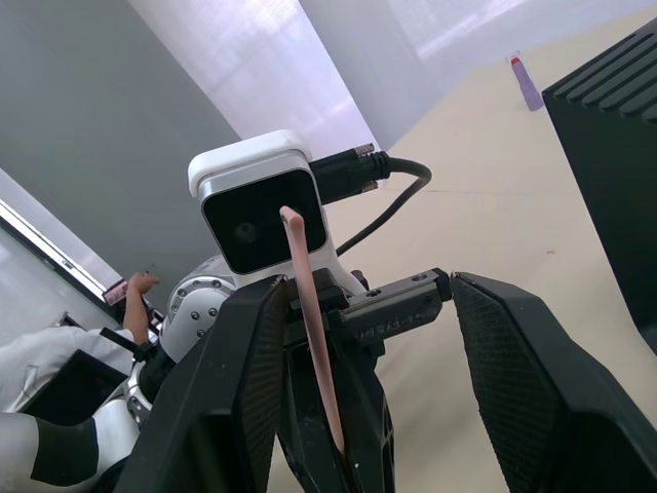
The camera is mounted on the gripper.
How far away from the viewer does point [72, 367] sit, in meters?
0.955 m
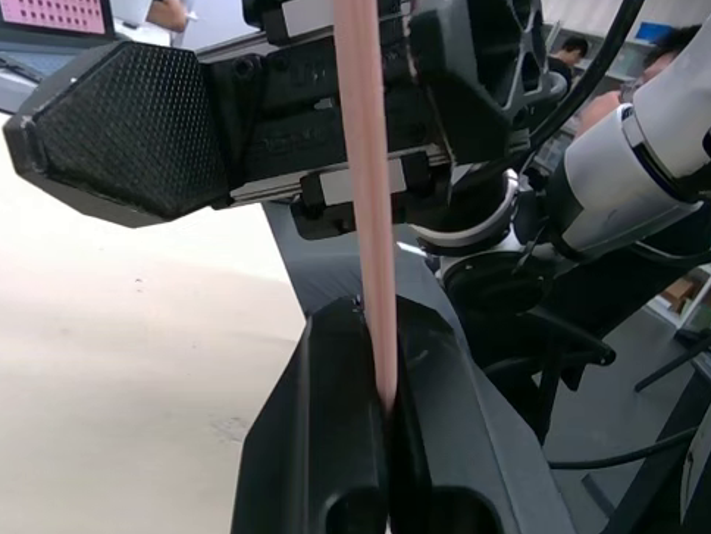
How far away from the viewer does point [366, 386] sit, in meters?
0.067 m
